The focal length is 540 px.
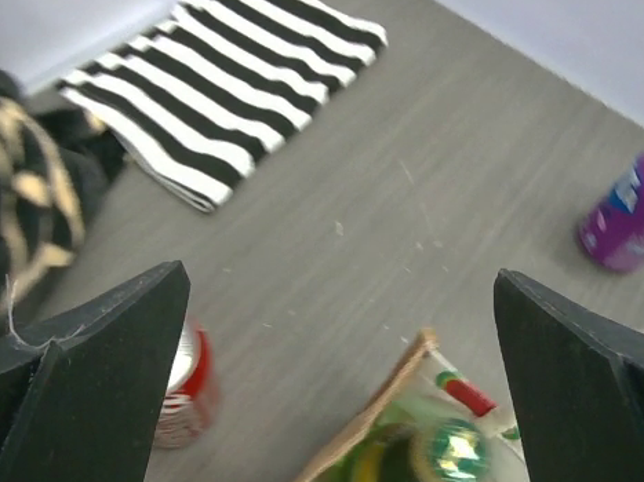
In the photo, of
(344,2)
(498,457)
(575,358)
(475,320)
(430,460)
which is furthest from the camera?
(344,2)

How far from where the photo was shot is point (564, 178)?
520mm

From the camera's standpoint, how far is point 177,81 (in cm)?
52.5

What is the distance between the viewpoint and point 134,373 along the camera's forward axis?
0.384ft

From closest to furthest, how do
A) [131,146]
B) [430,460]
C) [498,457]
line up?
[430,460] → [498,457] → [131,146]

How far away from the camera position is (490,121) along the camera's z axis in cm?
54.8

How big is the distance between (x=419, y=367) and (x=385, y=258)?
195 millimetres

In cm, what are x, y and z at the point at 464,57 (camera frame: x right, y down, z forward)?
(16.0, -20.7, 59.3)

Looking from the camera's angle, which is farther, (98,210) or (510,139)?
(510,139)

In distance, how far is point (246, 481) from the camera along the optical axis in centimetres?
37.0

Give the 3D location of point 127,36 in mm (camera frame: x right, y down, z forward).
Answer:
(-202, -213, 560)

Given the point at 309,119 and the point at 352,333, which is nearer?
the point at 352,333

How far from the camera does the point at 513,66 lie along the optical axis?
59.4cm

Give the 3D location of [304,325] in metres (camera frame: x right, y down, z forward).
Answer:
(-0.014, 0.066, 0.426)

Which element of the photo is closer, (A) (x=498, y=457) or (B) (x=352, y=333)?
(A) (x=498, y=457)

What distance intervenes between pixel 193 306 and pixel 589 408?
0.36 meters

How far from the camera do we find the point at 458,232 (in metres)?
0.48

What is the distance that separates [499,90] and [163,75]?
1.153ft

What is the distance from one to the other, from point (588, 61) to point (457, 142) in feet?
0.75

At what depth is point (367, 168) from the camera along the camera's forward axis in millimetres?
505

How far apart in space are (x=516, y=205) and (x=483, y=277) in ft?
0.29

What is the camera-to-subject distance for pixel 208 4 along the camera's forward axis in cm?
58.1

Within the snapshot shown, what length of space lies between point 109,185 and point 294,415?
246mm
